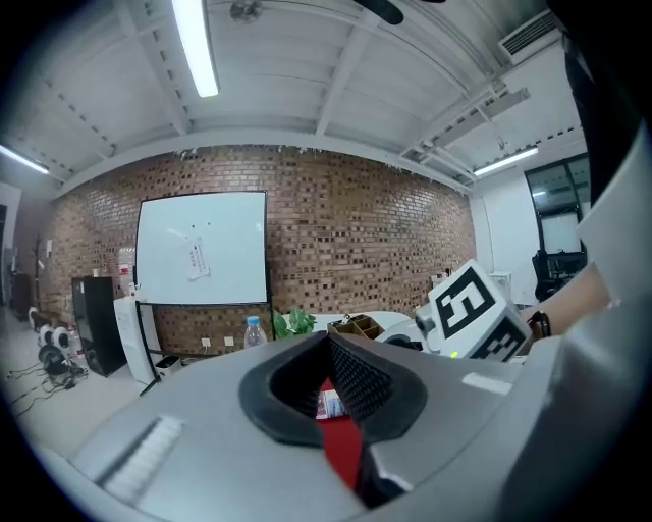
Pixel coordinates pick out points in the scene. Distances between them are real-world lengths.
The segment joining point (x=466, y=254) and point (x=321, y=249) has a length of 10 feet.
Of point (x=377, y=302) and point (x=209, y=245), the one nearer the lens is point (x=209, y=245).
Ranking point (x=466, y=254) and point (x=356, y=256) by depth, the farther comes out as point (x=466, y=254).
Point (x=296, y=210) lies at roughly 5 feet from the camera.
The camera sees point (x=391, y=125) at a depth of 5 feet.
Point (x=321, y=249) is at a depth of 5 feet.
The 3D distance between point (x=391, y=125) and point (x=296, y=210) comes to 6 feet.
